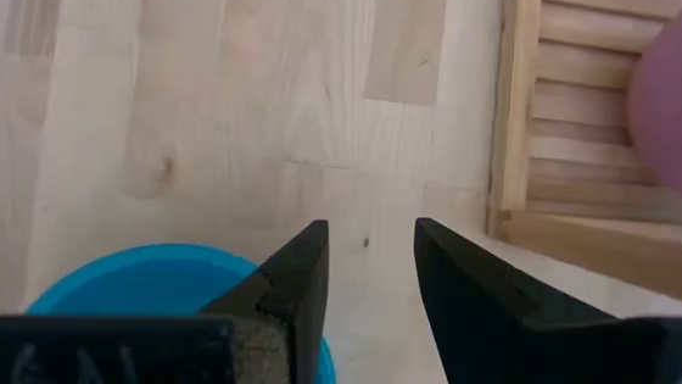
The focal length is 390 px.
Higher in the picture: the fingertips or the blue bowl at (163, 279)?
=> The fingertips.
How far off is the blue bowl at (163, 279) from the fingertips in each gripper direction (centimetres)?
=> Left: 9.9 centimeters, down: 7.1 centimeters, forward: 7.5 centimeters.
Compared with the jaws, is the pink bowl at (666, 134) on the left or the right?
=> Right.
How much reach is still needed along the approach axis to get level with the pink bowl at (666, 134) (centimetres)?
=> About 11.6 centimeters.
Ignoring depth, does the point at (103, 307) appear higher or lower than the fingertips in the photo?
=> Lower.
